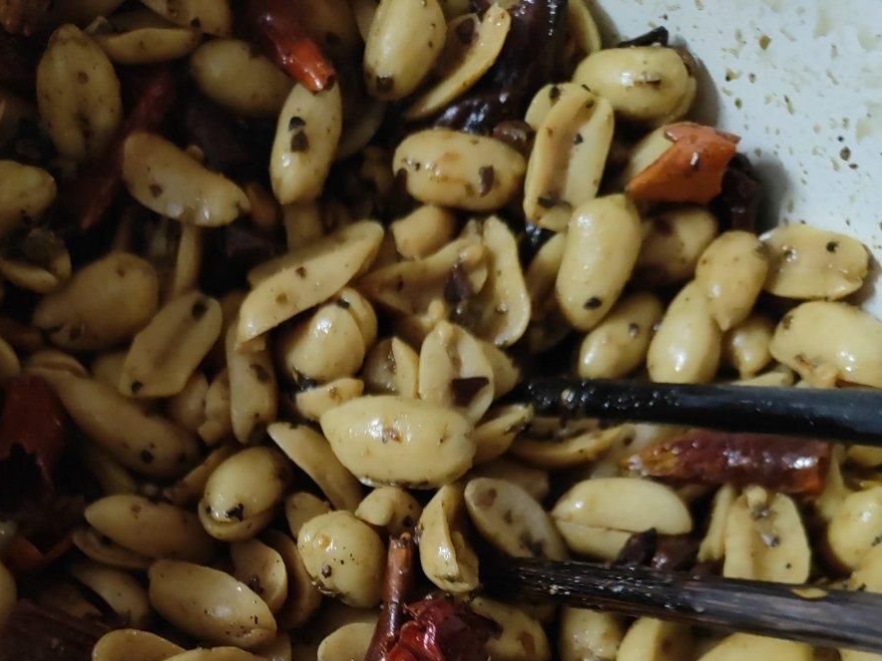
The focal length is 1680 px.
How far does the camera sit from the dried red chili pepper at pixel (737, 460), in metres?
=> 0.208 meters
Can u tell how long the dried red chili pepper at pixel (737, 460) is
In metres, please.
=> 0.025 meters
